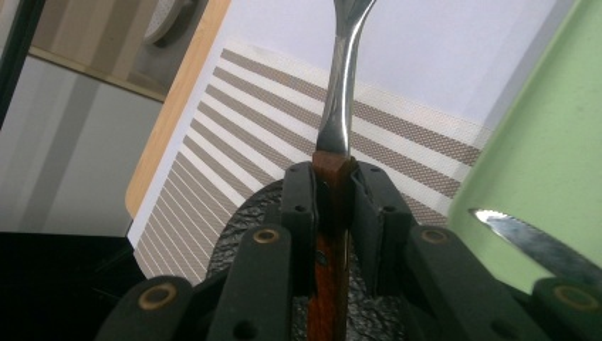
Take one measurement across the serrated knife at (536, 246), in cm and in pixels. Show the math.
Actual span: about 1.4 cm
Endpoints: (530, 256), (546, 233)
Apparent span = sqrt((546 - 530)^2 + (256 - 233)^2) = 28 px
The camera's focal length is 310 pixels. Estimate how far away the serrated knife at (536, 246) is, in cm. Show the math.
Distance = focal length * actual span / apparent span = 310 * 1.4 / 28 = 15.5 cm
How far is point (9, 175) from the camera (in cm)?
109.8
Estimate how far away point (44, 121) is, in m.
1.10
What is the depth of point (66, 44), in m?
1.08
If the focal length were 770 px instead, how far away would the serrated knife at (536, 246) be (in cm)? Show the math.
Distance = focal length * actual span / apparent span = 770 * 1.4 / 28 = 38.5 cm
